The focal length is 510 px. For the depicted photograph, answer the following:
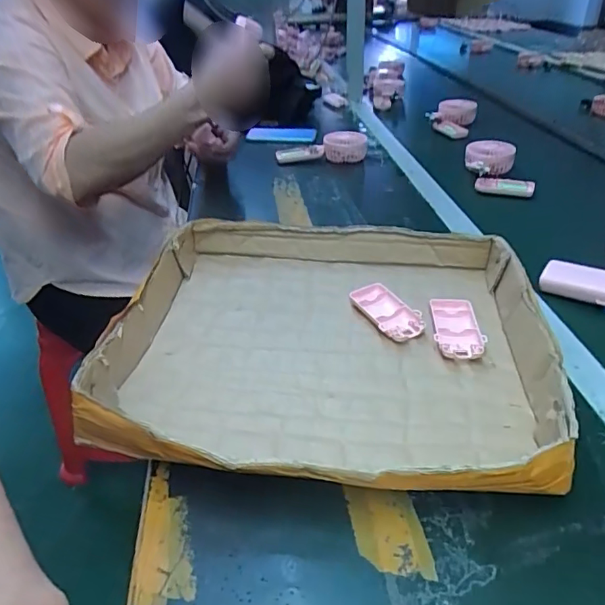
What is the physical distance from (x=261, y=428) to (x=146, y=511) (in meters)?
0.11

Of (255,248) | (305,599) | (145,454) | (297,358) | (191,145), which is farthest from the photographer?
(191,145)

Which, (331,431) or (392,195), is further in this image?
(392,195)

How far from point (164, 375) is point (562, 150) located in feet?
3.22

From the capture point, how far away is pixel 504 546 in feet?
1.19

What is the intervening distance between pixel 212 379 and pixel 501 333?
0.32 meters

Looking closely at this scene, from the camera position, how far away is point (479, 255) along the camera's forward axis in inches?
25.64

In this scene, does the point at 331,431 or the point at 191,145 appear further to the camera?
the point at 191,145

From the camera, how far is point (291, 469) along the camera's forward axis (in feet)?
1.19

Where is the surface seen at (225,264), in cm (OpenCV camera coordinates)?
(-10.4, -5.1, 69.1)

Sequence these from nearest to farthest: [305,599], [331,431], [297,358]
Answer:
[305,599] → [331,431] → [297,358]

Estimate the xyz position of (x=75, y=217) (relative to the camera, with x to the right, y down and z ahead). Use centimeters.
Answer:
(-41.8, -15.6, 94.3)

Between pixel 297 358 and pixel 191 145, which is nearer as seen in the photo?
pixel 297 358

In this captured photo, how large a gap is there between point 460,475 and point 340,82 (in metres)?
1.69

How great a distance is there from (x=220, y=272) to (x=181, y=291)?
0.216 ft

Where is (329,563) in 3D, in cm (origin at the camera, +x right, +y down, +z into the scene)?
(1.9, 18.3, 35.8)

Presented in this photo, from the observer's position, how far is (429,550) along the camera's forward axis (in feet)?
1.19

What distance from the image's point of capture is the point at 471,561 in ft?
1.17

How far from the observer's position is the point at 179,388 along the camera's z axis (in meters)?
0.50

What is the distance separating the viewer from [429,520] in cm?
38.4

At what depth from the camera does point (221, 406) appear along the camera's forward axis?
0.48 m

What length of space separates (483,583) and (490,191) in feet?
2.45

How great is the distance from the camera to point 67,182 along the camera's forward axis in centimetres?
71.4
